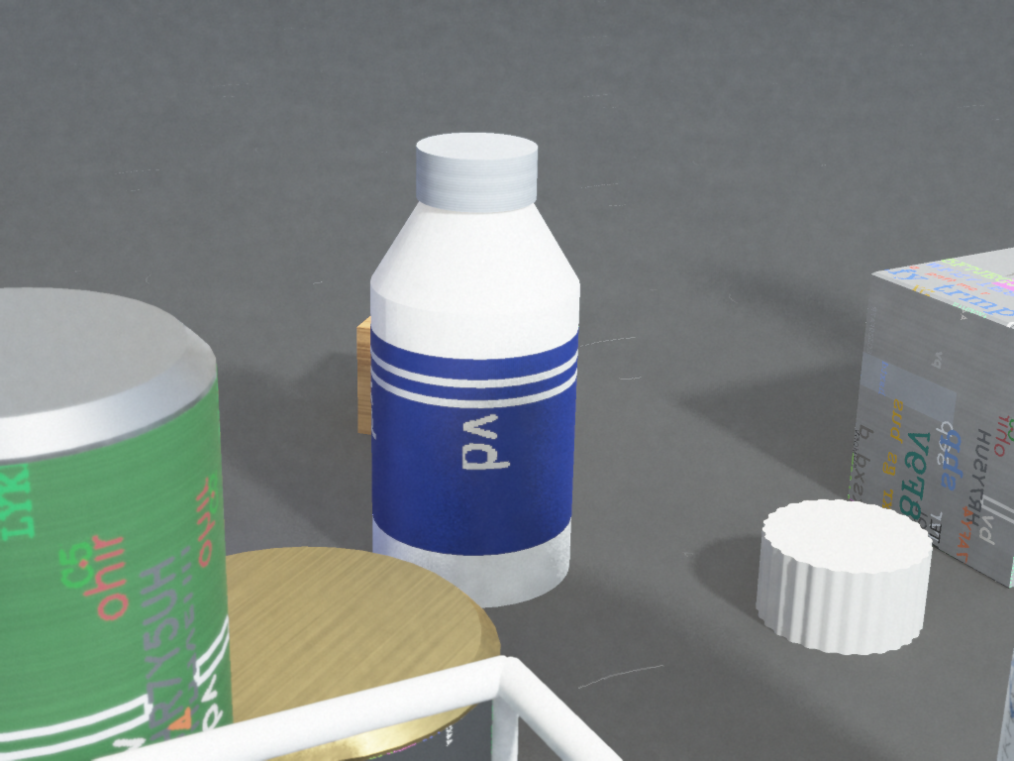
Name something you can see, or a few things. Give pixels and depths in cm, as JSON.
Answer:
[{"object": "bottle", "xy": [475, 377], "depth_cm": 39.8}]

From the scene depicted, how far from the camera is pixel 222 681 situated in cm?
25.5

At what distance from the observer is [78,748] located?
0.758ft

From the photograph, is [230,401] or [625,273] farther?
[625,273]

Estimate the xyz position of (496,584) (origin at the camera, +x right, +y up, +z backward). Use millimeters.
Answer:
(-3, -52, -419)

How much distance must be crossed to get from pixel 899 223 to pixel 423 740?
0.534 m

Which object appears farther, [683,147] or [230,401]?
[683,147]

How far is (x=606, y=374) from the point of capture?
0.583 meters

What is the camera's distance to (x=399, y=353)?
403 mm

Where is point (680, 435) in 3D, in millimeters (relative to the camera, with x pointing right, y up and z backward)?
(56, -18, -531)

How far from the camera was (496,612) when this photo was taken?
0.419m

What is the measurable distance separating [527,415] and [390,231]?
0.359 metres

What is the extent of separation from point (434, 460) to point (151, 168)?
1.621 ft

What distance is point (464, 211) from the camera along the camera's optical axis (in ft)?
1.298

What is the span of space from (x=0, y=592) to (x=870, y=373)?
0.305 m

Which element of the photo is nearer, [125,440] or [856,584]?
[125,440]

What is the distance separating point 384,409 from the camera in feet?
1.358

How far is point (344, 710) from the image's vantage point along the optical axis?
9.41 inches
